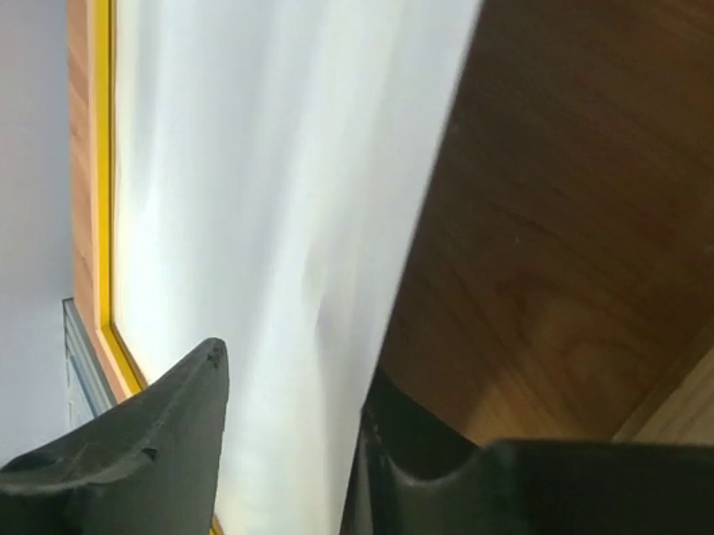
### how far away is the surface at (x=658, y=139) from the camera in this shot
A rough figure will do.
about 11cm

### Length of the straight line joining the surface at (x=152, y=14) and the surface at (x=659, y=101)? A rough figure will do.
about 24cm

### Seen from the camera, which is farther off, the surface at (x=110, y=65) or the surface at (x=217, y=324)?
the surface at (x=110, y=65)

### Depth to the surface at (x=695, y=32), please. A rough figure will do.
about 10cm

### depth of the surface at (x=183, y=527)
A rough figure will do.
about 10cm

### Measure how far the surface at (x=695, y=32) and the surface at (x=183, y=527) are from each other. A rough figure will do.
about 12cm

### How much further from the camera does the surface at (x=152, y=14) appear to be than the surface at (x=659, y=101)? A rough figure will do.
about 16cm

